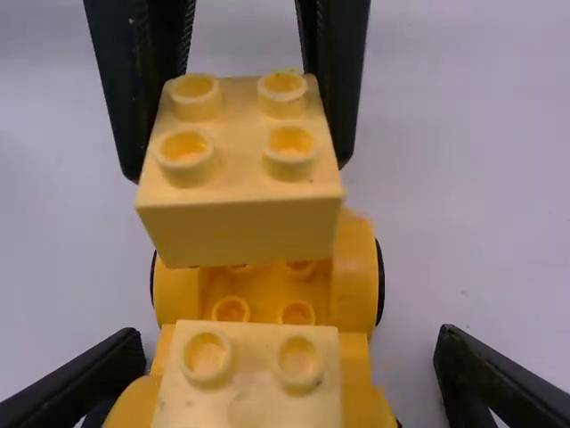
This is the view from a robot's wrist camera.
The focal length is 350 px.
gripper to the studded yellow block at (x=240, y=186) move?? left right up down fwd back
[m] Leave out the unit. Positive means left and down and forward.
(0.008, -0.053, -0.018)
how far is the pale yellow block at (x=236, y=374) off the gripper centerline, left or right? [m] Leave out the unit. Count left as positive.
0.009
